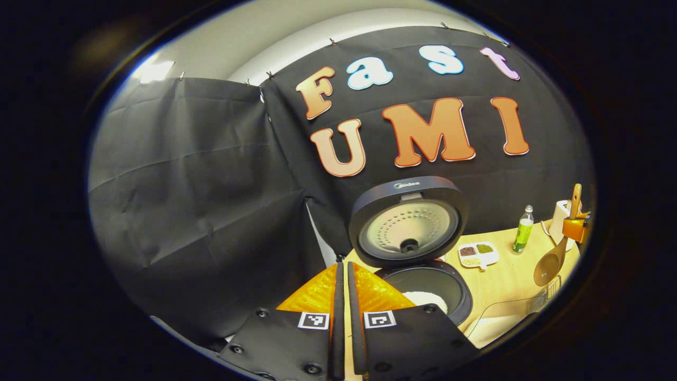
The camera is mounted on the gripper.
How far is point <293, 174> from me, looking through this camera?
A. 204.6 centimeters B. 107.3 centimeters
B.
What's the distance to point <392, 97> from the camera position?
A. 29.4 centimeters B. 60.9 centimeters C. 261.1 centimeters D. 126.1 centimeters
B.
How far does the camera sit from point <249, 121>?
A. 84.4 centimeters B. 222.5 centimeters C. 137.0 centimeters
A.
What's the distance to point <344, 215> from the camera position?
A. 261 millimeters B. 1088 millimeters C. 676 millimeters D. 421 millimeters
B.
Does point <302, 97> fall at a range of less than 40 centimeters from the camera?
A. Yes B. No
B.
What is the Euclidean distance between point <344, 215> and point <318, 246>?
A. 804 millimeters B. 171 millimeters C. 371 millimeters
C.
